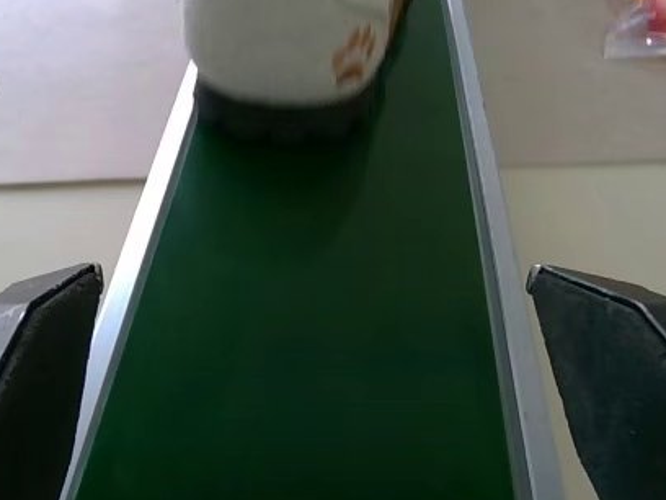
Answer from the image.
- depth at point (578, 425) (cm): 9.1
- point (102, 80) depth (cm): 30.8
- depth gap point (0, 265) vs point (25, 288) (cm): 14.4
